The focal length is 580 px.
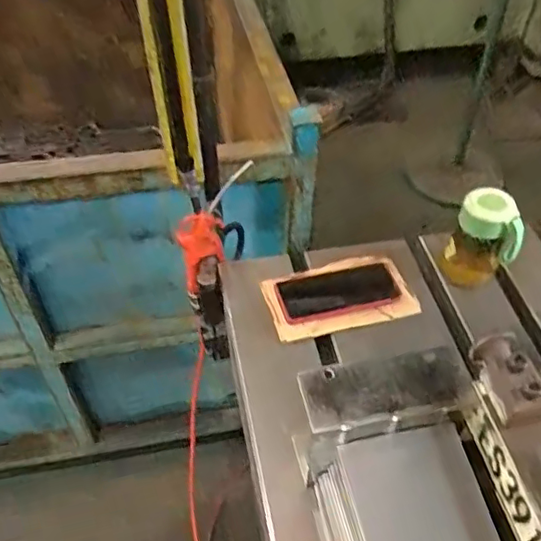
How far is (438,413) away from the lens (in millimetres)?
549

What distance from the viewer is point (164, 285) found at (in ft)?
4.240

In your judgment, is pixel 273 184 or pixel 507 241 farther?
pixel 273 184

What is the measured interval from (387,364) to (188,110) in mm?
428

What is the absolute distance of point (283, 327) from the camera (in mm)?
778

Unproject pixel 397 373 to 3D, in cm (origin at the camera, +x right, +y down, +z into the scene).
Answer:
(12.7, 10.6, 57.3)

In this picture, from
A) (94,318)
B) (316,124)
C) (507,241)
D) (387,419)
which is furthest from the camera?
(94,318)

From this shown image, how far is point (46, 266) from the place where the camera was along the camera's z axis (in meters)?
1.168

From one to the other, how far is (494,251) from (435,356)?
278mm

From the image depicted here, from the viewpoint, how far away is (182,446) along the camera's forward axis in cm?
172.4

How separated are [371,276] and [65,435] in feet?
3.667

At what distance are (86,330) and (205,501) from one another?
2.083 feet

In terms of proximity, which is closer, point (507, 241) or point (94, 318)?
point (507, 241)

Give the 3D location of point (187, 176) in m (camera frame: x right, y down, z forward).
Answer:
(-0.121, -0.127, 0.893)

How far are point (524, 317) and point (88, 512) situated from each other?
4.481 feet

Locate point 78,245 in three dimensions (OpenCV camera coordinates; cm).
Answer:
(-37.3, -3.8, 116.3)

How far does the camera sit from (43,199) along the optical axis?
3.460 ft

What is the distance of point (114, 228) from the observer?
1.156 metres

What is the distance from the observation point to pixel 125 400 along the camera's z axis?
1.577 metres

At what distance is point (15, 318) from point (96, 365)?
0.294 metres

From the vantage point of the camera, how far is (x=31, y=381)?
1.345m

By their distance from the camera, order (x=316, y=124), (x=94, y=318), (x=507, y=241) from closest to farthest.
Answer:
(x=507, y=241) → (x=316, y=124) → (x=94, y=318)

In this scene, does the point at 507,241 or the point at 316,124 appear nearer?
the point at 507,241
